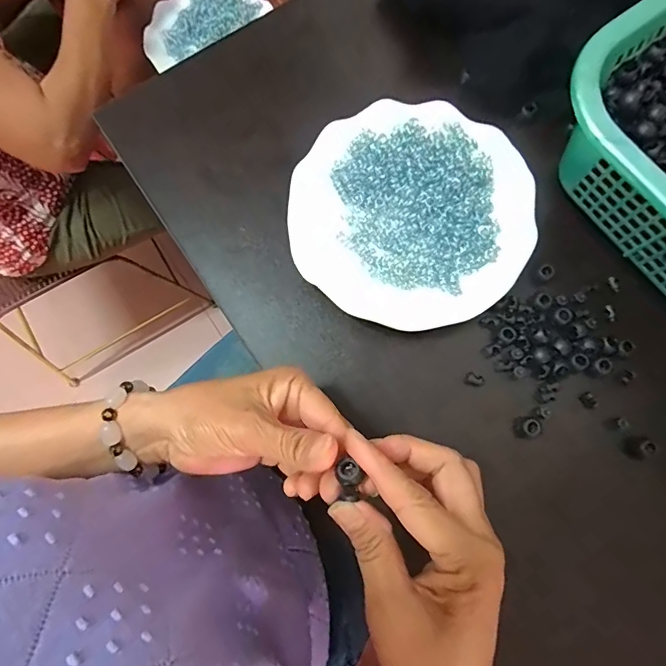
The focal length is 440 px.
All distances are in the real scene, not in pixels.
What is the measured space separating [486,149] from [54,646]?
1.291 feet

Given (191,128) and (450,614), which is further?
(191,128)

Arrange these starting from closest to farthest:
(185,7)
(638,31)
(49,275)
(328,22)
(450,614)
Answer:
(450,614) → (638,31) → (328,22) → (185,7) → (49,275)

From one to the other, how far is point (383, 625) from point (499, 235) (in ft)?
0.894

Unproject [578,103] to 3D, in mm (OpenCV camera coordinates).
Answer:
(151, -141, 273)

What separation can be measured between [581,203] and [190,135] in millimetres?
324

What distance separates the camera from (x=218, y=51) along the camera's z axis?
39.9 centimetres

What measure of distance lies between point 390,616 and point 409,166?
30.2cm

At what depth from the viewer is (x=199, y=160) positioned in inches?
14.74

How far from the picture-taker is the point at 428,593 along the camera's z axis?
0.690 ft

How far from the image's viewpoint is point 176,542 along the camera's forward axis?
0.246m

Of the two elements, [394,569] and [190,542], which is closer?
[394,569]

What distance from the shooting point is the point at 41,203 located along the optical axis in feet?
2.192

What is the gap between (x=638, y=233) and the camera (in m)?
0.314

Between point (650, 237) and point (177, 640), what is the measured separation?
0.365 meters

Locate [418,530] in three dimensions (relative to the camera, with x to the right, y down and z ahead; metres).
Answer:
(0.041, 0.094, 0.211)

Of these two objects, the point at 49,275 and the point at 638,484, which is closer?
the point at 638,484

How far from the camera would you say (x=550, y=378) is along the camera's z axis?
0.330 metres

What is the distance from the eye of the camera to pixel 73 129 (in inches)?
19.52

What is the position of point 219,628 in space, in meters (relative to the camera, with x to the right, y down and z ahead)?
(-0.055, 0.142, 0.213)

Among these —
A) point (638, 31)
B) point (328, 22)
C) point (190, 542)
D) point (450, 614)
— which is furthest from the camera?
point (328, 22)

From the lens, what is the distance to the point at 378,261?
1.143ft

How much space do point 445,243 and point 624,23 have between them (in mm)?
172
